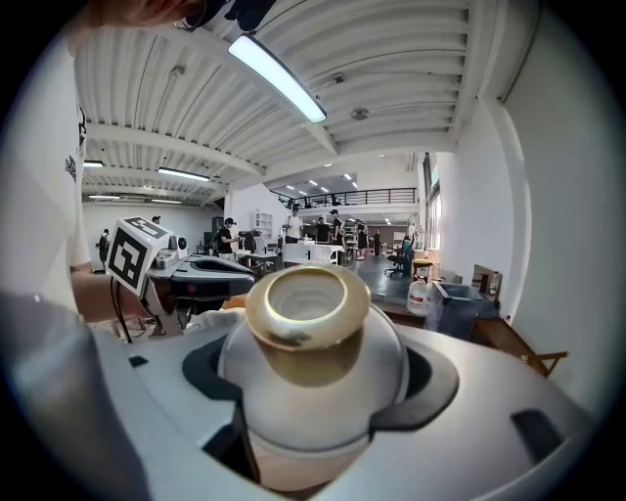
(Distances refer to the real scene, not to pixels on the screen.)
**Distance of the point at column 207, row 177 relative to the point at column 300, row 256?**
approximately 10 ft

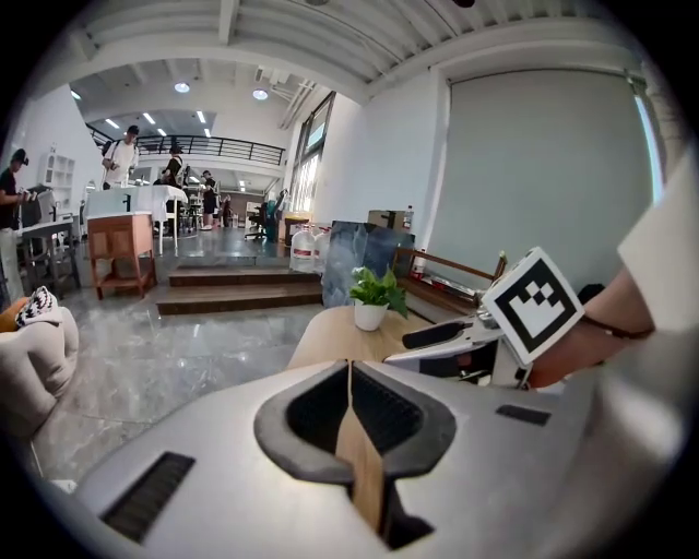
**Distance of the point at column 305, row 177 relative to the point at column 400, row 170?**
approximately 13 ft

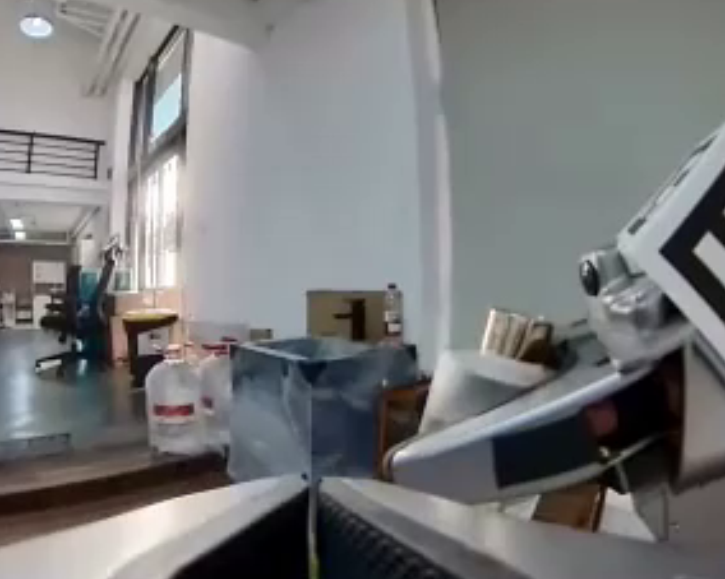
**Distance of the point at column 299, row 14 relative to the point at column 195, row 263?**
approximately 7 ft

